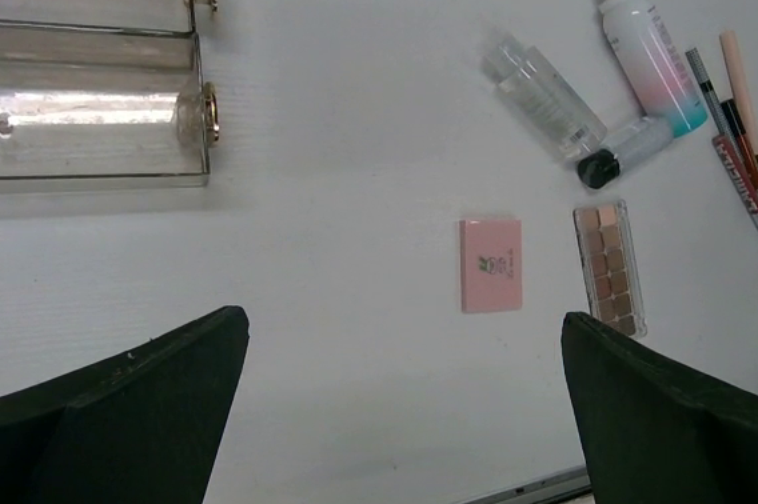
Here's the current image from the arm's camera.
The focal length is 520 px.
(1) If the robot turns its camera a little to the right, does the eyeshadow palette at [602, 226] move toward the middle of the view?
Solution: yes
(2) Taking image rows numbered from the bottom, is the row of the eyeshadow palette minus the row of the bottle at [637, 35] negative or positive?
Solution: negative
(3) Panning which way, right or left, would carry the eyeshadow palette out of view before it ever reaches the centre?
Solution: left
(4) Relative to the bottle at [637, 35], does the gripper go toward or away from it when sliding slightly left in the camera's view?
Solution: away from
